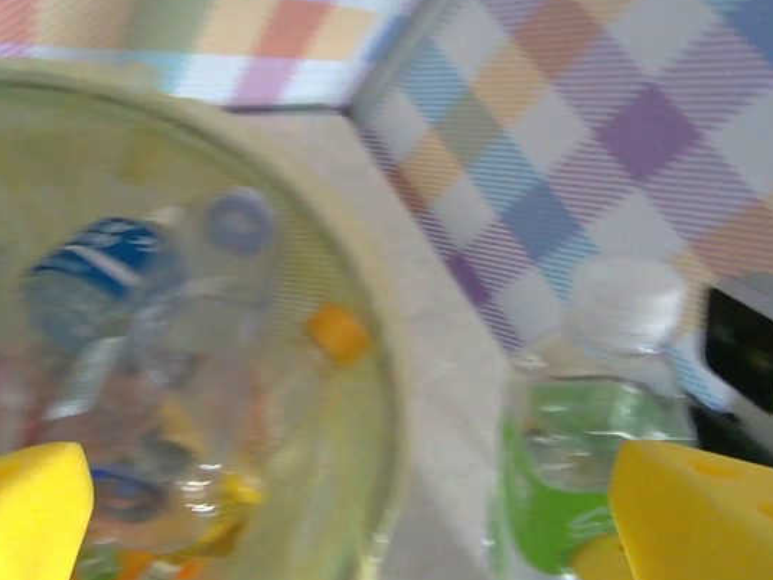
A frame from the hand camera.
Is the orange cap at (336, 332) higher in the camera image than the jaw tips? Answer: Yes.
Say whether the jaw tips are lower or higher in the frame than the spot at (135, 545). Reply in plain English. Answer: In the frame, the jaw tips appear higher than the spot at (135, 545).
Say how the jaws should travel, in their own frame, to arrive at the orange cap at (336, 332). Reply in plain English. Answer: Using the gripper's own axes, the move from the fingertips to the orange cap at (336, 332) is 0.4 centimeters to the left, 7.5 centimeters down and 15.3 centimeters forward.
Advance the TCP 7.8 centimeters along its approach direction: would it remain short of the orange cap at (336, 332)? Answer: Yes
